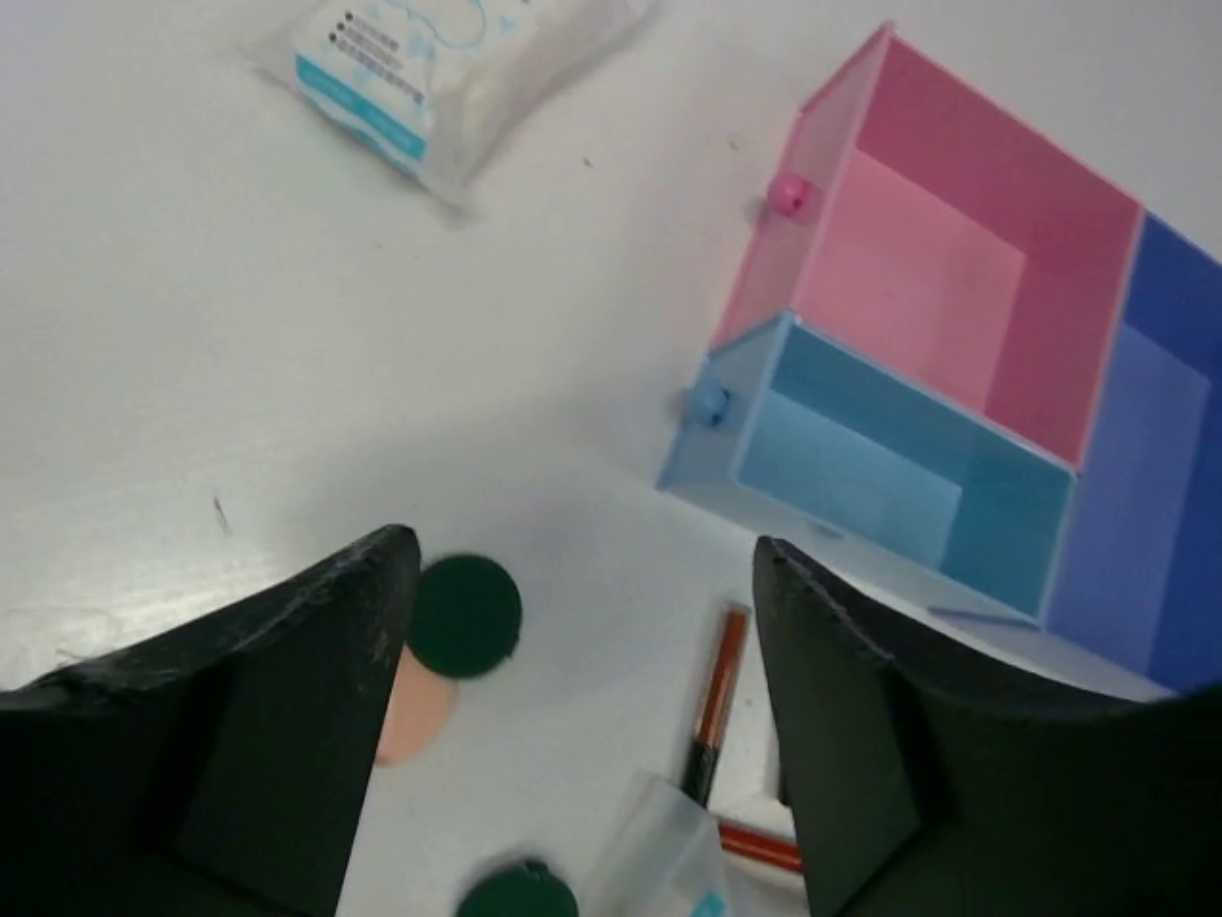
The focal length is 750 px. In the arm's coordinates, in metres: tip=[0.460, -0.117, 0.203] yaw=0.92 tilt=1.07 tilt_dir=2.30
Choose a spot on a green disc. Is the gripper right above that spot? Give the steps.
Green disc: at (464, 629)
Spot straight below the gripper: (459, 566)
Offset right in the picture ~ 0.003 m
Offset up in the picture ~ -0.027 m
Picture right, in the arm's axes = (cos(yaw), sin(yaw)) = (cos(0.92), sin(0.92)) = (0.606, 0.796)
Picture up, in the arm's axes = (-sin(yaw), cos(yaw)) = (-0.796, 0.606)
Move = offset right * picture right + offset up * picture up = 0.003 * (0.606, 0.796) + (-0.027) * (-0.796, 0.606) = (0.023, -0.014) m
New position = tip + move = (0.460, -0.117) + (0.023, -0.014) = (0.483, -0.131) m
Length of the move = sqrt(0.023**2 + (-0.014)**2) = 0.027 m
Lined up (within 0.02 m)? 0.027 >= 0.02, so no
